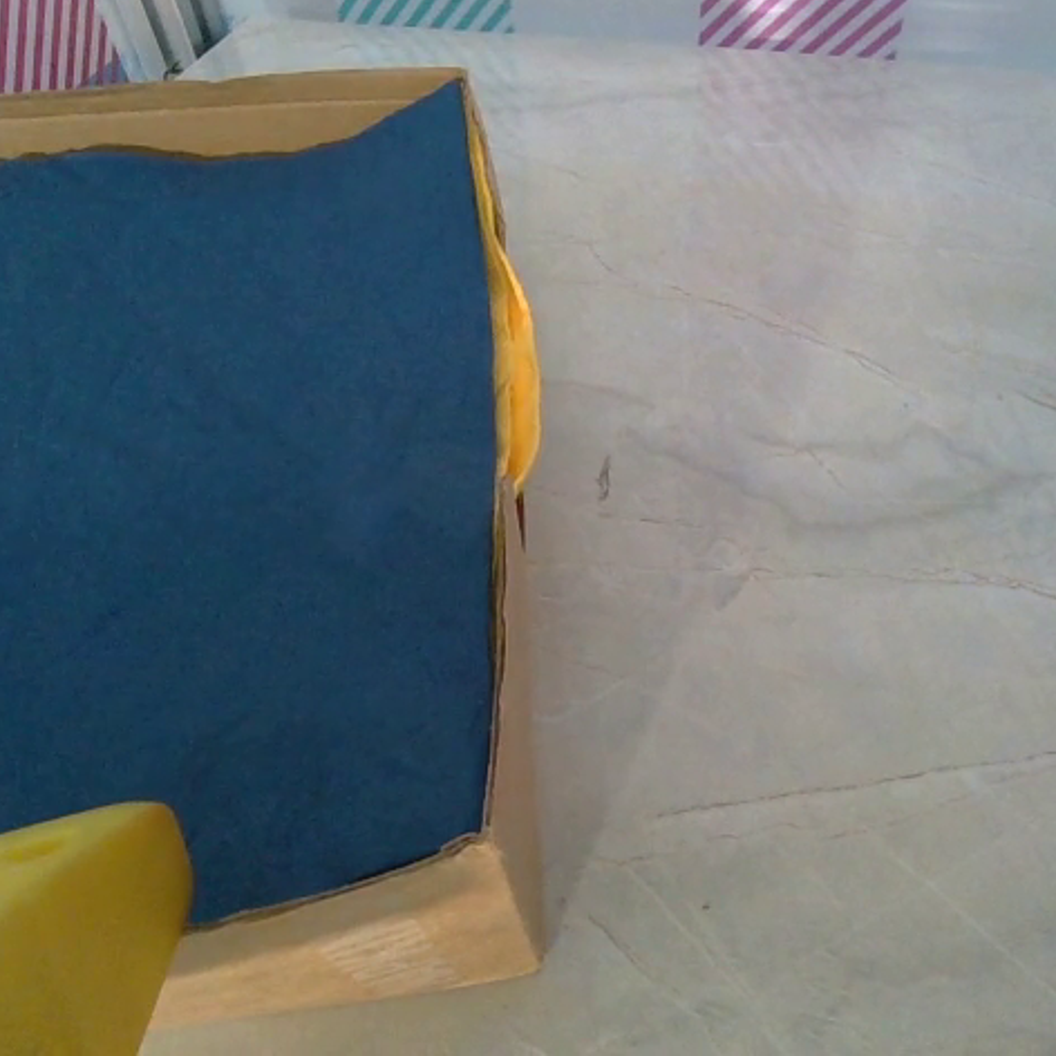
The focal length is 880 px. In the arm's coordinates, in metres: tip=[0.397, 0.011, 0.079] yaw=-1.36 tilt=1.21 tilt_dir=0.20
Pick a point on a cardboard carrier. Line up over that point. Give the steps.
Cardboard carrier: pixel (455, 920)
Going straight down, the gripper lands at: (619, 1010)
Error right in the picture ~ -0.022 m
Error up in the picture ~ 0.003 m
Picture right, in the arm's axes = (cos(yaw), sin(yaw)) = (cos(-1.36), sin(-1.36)) = (0.209, -0.978)
Picture up, in the arm's axes = (-sin(yaw), cos(yaw)) = (0.978, 0.209)
Move = error right * picture right + error up * picture up = -0.022 * (0.209, -0.978) + 0.003 * (0.978, 0.209) = (-0.002, 0.022) m
Goal = tip + move = (0.397, 0.011) + (-0.002, 0.022) = (0.395, 0.033) m
Distance to move = sqrt((-0.002)**2 + 0.022**2) = 0.022 m
Lined up already (within 0.02 m)? 0.022 >= 0.02, so no
